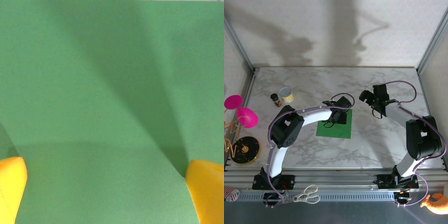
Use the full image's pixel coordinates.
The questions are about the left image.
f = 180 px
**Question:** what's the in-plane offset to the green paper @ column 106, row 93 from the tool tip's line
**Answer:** Adjust 0.001m to the left and 0.037m up.

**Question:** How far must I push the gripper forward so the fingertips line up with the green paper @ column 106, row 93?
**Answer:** 0.012m.

